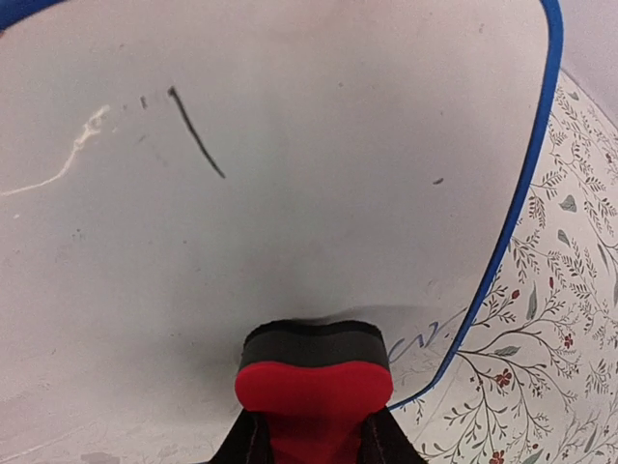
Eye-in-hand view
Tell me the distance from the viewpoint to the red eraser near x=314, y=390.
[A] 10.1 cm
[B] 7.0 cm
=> B
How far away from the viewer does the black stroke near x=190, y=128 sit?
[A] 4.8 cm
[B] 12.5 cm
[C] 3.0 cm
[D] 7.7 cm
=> A
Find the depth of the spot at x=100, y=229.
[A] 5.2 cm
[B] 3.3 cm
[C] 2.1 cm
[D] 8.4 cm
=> A
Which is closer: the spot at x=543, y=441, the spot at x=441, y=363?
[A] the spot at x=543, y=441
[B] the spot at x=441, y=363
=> B
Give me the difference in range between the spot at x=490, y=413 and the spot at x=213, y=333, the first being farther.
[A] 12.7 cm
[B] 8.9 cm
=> A
